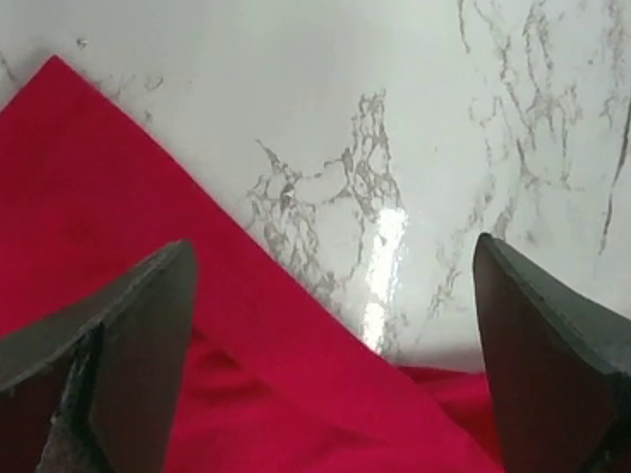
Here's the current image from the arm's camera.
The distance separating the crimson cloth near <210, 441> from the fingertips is 134mm.
